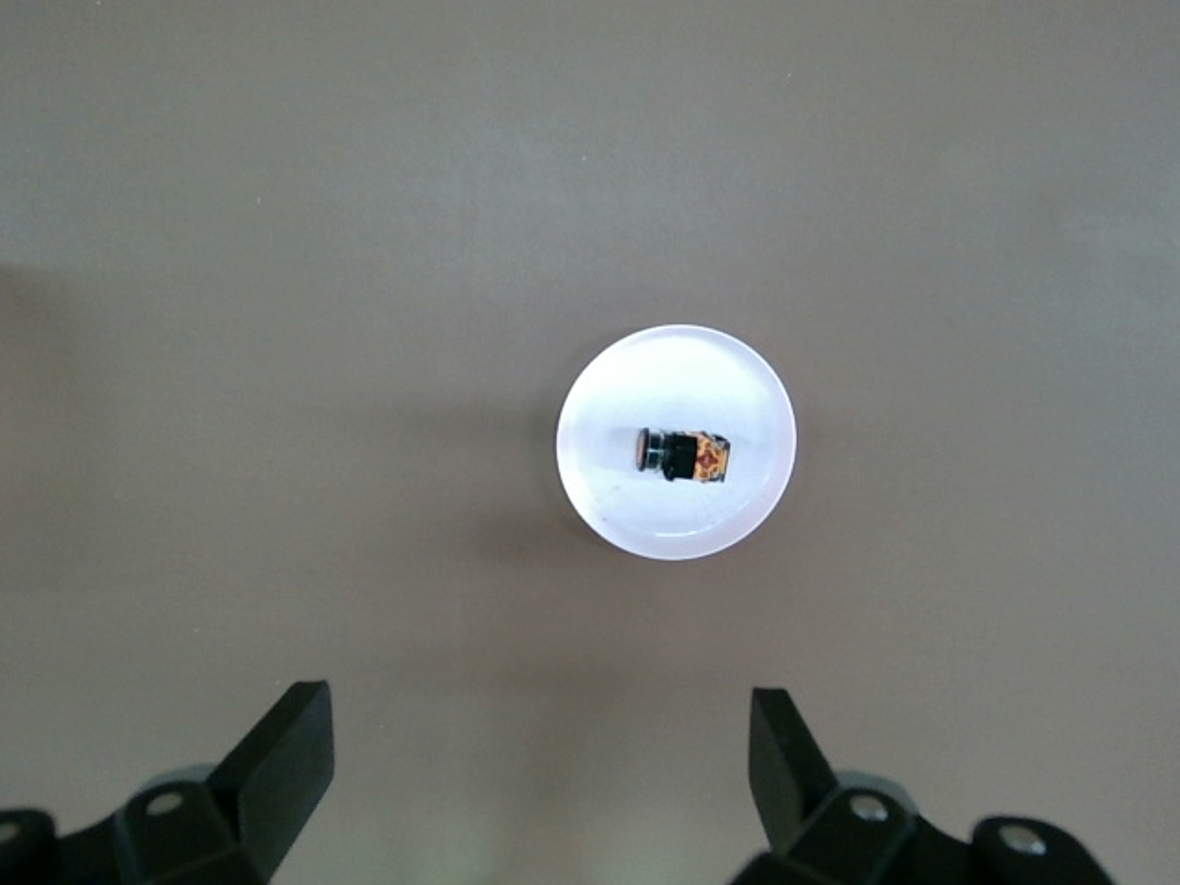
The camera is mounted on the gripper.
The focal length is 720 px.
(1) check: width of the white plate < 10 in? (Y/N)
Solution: Y
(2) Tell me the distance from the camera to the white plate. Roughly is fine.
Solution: about 22 in
